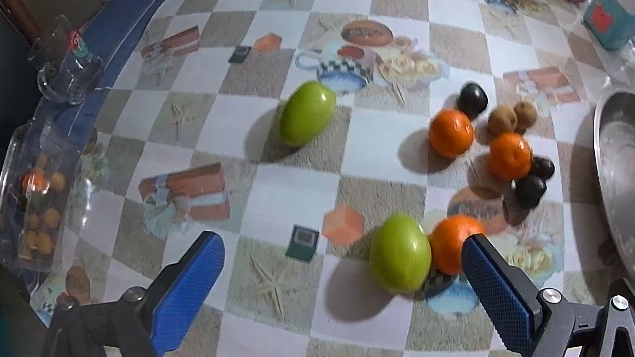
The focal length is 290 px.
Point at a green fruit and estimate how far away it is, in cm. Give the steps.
Position in the image: (308, 111)
Endpoints: (286, 143), (324, 86)
Apparent size = √((324 - 286)² + (143 - 86)²) = 69 px
Physical size ≈ 5.2 cm
Distance = focal length × physical size / apparent size = 290 × 5.2 / 69 = 21.9 cm
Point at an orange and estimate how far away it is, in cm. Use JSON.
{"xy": [450, 130], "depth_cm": 19.6}
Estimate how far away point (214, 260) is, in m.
0.10
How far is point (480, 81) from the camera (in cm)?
24.7
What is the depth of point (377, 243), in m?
0.17
